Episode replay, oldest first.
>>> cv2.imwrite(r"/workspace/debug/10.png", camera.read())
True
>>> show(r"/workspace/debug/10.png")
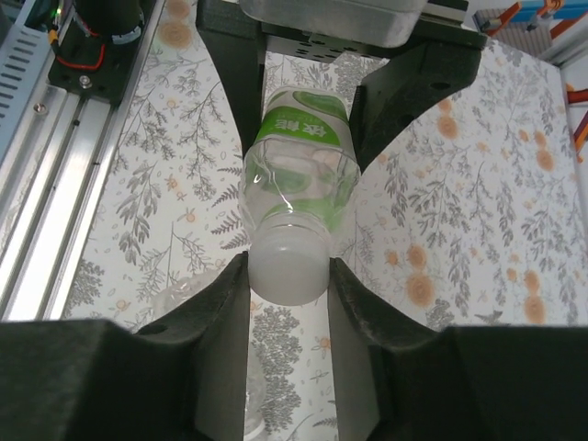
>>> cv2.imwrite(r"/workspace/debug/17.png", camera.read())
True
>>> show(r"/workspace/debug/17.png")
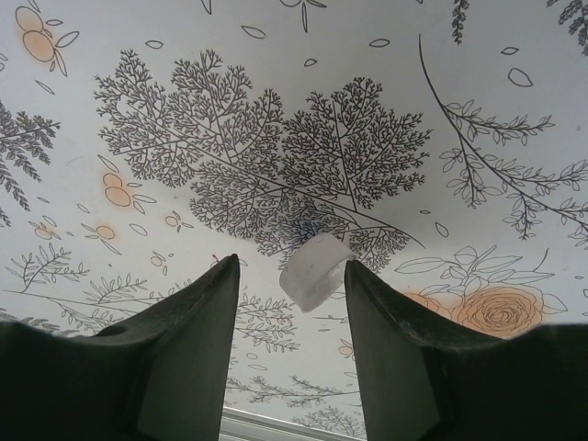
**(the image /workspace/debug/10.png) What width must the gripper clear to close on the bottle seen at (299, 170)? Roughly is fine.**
0.05 m

